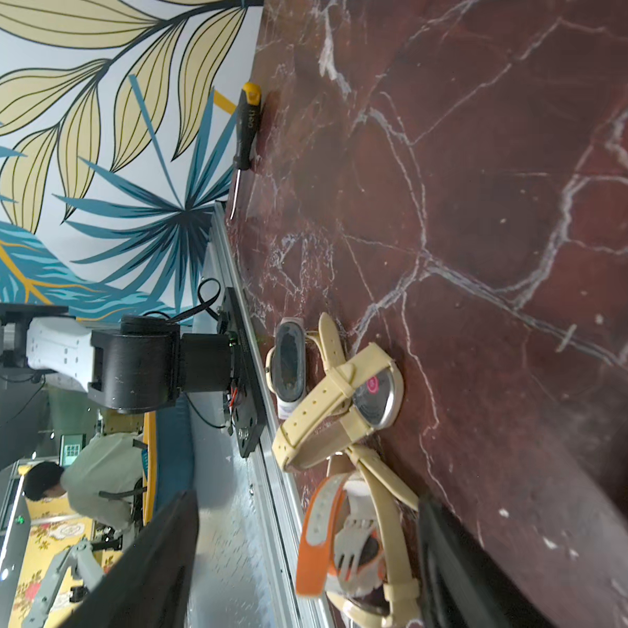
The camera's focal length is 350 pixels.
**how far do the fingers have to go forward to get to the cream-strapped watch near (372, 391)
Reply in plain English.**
8.2 centimetres more.

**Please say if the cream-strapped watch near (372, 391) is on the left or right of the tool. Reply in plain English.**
It's right for the cream-strapped watch near (372, 391).

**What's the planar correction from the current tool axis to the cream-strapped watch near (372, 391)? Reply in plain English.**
Move 3.6 centimetres right and 2.9 centimetres down.

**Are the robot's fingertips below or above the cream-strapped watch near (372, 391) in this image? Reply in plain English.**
The robot's fingertips appear below the cream-strapped watch near (372, 391) in the image.

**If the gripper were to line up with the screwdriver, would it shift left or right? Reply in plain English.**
Left, judging by the image.

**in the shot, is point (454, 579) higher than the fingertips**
No.

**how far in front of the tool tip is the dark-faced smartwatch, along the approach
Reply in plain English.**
Roughly 11.8 centimetres.

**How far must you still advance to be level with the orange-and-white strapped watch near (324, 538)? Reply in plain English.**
Estimated 2.3 centimetres.

